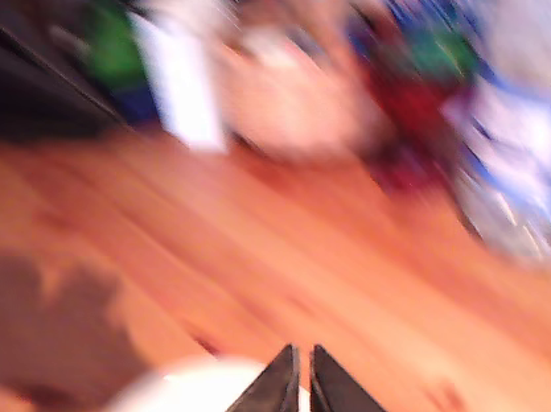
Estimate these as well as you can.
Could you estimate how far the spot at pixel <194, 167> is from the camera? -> 28.6 inches
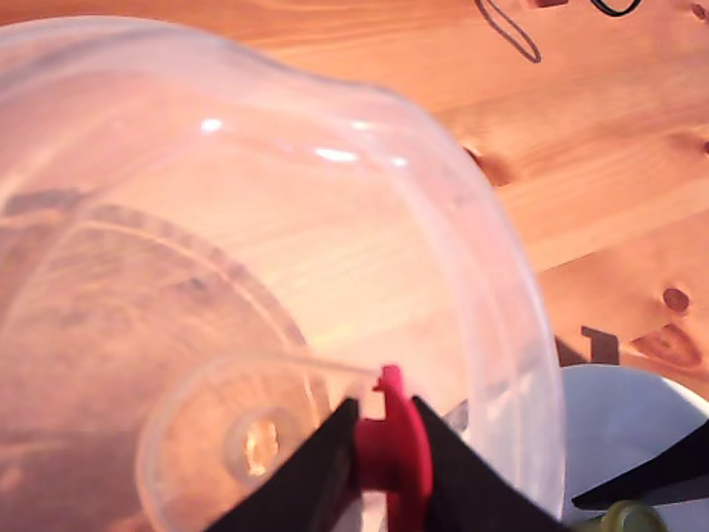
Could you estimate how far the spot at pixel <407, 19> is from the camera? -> 14.2 inches
